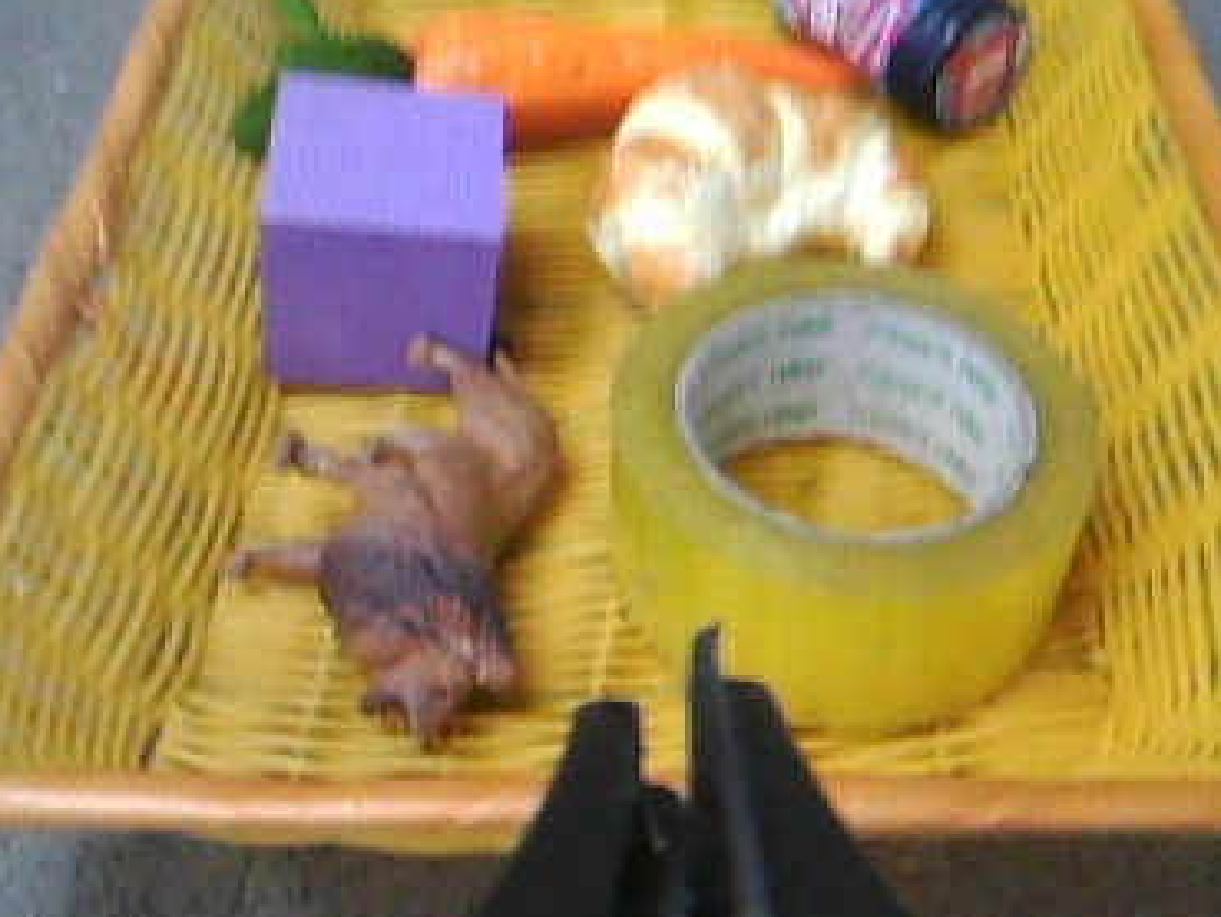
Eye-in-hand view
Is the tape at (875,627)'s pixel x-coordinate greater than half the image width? yes
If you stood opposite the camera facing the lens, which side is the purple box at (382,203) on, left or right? right
